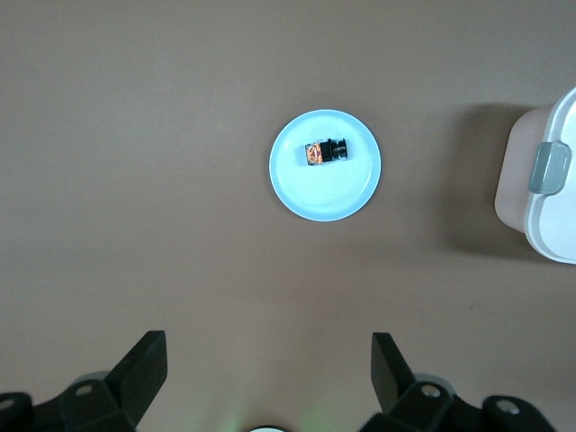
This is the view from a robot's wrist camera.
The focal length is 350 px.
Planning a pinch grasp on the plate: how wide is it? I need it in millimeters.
186
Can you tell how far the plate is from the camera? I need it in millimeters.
599
